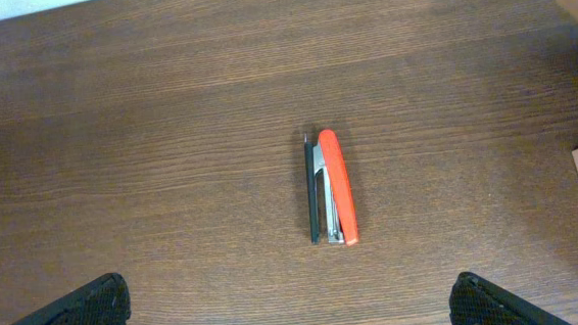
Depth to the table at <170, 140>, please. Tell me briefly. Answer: Roughly 0.354 meters from the viewpoint.
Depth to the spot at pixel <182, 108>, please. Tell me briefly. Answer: Roughly 0.360 meters from the viewpoint.
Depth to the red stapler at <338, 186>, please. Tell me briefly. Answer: Roughly 0.289 meters from the viewpoint.
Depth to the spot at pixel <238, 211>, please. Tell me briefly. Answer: Roughly 0.323 meters from the viewpoint.
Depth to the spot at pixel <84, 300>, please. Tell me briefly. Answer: Roughly 0.076 meters from the viewpoint.
